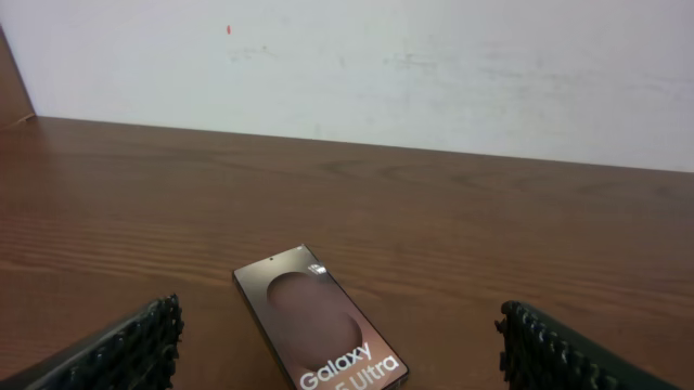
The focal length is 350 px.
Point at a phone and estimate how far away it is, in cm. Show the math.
Pixel: (333, 353)
Edges: (277, 361), (351, 300)
Apparent size = √((351 − 277)² + (361 − 300)²) = 96 px
Physical size ≈ 7.7 cm
Distance = focal length × physical size ÷ apparent size = 350 × 7.7 ÷ 96 = 28.1 cm
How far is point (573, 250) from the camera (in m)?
0.405
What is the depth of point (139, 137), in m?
0.561
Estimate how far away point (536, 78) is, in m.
0.563
